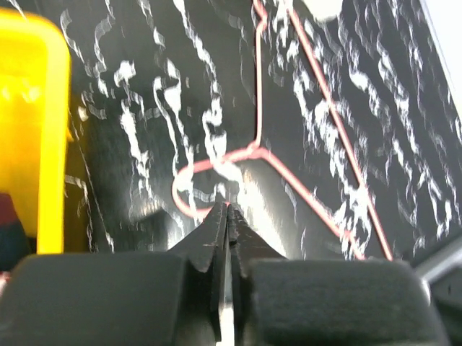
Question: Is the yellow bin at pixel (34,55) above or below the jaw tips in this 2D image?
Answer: Above.

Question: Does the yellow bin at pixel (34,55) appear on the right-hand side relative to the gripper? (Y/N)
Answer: N.

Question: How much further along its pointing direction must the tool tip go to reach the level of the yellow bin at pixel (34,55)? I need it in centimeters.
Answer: 10.3

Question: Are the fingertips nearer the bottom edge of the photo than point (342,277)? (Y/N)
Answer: N.

